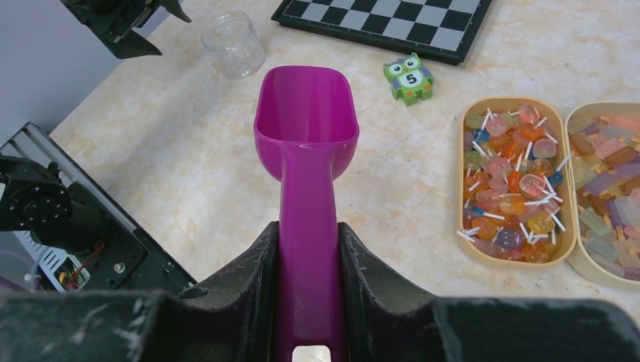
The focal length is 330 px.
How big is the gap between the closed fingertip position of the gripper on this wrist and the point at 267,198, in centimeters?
29.1

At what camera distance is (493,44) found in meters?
0.451

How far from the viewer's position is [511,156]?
0.344 m

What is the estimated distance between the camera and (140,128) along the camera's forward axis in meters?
0.536

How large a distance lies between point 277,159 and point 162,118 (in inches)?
17.70

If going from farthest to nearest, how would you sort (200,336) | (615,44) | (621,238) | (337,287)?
1. (615,44)
2. (621,238)
3. (337,287)
4. (200,336)

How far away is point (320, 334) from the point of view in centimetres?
10.1

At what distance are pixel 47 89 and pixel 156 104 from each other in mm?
236

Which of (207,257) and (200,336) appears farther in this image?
(207,257)

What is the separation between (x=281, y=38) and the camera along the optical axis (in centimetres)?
54.6

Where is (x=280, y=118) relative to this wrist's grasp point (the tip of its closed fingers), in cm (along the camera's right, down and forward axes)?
(-2.3, -6.4, 7.0)

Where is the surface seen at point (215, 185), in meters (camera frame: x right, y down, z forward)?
(-0.147, 0.003, 0.459)

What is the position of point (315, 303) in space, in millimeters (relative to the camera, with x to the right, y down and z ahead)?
(-1, 39, 106)

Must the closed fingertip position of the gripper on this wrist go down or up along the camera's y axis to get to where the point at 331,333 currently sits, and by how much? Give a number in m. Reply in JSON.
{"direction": "down", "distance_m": 0.026}

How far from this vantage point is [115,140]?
1.764 feet

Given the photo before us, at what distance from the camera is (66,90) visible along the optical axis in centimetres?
62.0

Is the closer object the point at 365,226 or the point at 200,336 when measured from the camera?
the point at 200,336

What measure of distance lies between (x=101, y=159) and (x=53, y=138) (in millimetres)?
134

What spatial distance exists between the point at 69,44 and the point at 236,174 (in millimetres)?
436

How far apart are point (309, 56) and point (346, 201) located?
0.831ft

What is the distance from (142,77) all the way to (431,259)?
0.570 meters

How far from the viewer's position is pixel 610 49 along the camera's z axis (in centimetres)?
41.1

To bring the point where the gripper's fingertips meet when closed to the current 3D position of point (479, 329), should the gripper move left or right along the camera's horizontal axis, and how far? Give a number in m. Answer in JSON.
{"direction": "right", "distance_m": 0.020}

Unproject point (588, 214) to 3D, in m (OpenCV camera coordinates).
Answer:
(0.261, 0.030, 0.314)

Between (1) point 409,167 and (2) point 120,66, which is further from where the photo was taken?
(2) point 120,66

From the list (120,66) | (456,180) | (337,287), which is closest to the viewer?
(337,287)

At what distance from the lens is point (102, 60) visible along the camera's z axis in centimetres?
64.1
